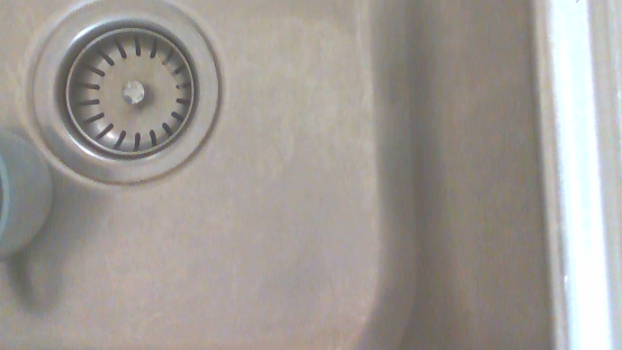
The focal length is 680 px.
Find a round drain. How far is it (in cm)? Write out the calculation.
Position in the image: (129, 86)
Opposite edges: (66, 92), (194, 92)
Size in the image = 194 - 66 = 128 px
Physical size ≈ 7.6 cm
Distance from the camera = focal length · physical size / size in the image = 680 · 7.6 / 128 = 40.4 cm
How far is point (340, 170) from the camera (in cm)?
38.9
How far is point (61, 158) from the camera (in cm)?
39.5
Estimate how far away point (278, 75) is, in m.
0.395
